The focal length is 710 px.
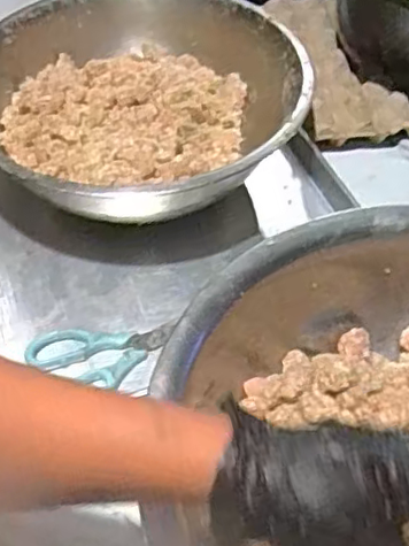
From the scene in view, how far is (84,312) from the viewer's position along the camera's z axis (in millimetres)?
679

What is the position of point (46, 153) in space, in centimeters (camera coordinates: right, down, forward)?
(-16.4, -12.4, 72.2)

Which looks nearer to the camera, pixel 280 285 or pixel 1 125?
pixel 280 285

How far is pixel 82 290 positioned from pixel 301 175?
27.5 cm

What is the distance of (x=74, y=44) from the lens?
81.8cm

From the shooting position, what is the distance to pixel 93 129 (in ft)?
2.434

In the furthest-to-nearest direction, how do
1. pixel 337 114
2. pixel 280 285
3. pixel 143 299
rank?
pixel 337 114, pixel 143 299, pixel 280 285

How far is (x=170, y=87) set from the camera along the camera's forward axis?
744 mm

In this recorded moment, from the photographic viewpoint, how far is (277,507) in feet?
1.010

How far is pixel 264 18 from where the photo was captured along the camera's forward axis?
2.519ft

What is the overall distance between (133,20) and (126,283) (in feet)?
1.107

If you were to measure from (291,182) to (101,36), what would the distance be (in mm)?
289

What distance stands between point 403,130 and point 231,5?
245mm

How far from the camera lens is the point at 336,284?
61.1 centimetres

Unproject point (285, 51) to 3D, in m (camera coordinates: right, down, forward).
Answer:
(0.087, -0.239, 0.746)

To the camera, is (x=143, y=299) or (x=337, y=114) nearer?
(x=143, y=299)

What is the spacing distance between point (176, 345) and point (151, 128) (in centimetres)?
30.3

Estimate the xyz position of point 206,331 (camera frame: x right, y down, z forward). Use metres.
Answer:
(0.001, 0.041, 0.520)

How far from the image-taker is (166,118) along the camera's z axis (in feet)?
2.406

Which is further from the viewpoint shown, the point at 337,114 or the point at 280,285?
the point at 337,114

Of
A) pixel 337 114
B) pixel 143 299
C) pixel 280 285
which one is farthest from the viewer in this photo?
pixel 337 114

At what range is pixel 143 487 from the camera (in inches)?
12.65

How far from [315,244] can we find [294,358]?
0.101 m
